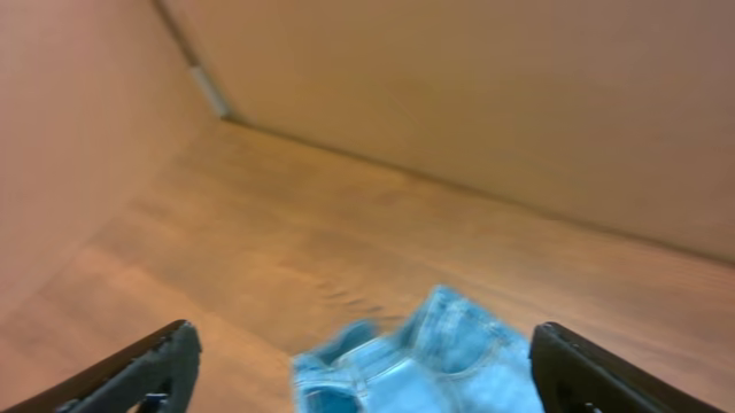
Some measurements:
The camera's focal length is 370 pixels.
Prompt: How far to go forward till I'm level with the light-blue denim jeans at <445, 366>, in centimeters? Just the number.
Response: 28.6

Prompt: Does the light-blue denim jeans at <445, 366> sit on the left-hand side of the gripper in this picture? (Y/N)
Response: N

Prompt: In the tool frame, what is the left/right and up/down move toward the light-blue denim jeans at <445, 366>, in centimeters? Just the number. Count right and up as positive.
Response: [10.5, -32.6]

